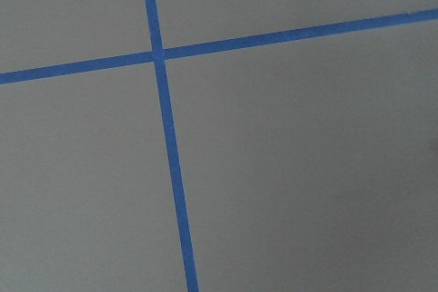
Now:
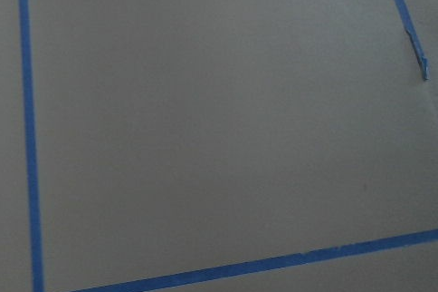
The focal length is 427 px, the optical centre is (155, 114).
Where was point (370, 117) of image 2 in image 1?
out of view
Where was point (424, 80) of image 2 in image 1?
out of view
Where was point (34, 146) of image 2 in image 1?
out of view
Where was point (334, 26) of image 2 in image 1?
out of view
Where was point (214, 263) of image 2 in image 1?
[323, 21]
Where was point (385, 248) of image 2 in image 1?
out of view
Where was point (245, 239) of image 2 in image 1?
[354, 0]
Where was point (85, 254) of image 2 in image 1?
[199, 12]
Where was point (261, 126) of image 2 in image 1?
out of view
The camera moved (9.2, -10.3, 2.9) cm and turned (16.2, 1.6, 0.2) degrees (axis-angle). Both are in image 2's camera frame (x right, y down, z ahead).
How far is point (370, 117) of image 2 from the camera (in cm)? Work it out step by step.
Same point in image 1: out of view, so can't triangulate
Estimated depth ≈ 41.7 cm
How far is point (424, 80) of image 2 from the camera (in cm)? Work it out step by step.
Same point in image 1: out of view, so can't triangulate
Estimated depth ≈ 42.8 cm
